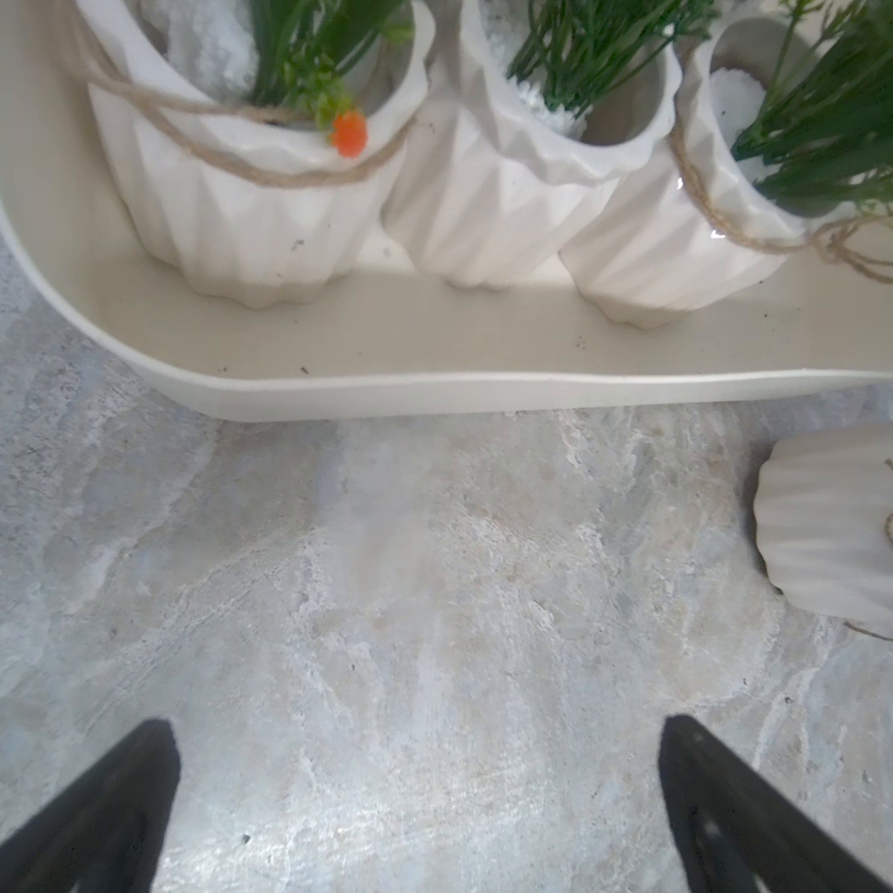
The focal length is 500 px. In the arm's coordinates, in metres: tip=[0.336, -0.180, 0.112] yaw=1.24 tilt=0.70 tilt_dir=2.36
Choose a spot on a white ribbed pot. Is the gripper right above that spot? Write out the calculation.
White ribbed pot: pixel (257, 243)
Where the gripper would land: (329, 639)
Offset right in the image ≈ -0.032 m
Offset up in the image ≈ 0.111 m
Image right, in the arm's axes = (cos(yaw), sin(yaw)) = (cos(1.24), sin(1.24)) = (0.325, 0.946)
Image up, in the arm's axes = (-sin(yaw), cos(yaw)) = (-0.946, 0.325)
Move = offset right × image right + offset up × image up = -0.032 × (0.325, 0.946) + 0.111 × (-0.946, 0.325) = (-0.115, 0.006) m
Goal = tip + move = (0.336, -0.180) + (-0.115, 0.006) = (0.221, -0.174) m
Distance to move = √((-0.115)² + 0.006²) = 0.115 m
Lined up (within 0.02 m)? 0.115 ≥ 0.02, so no
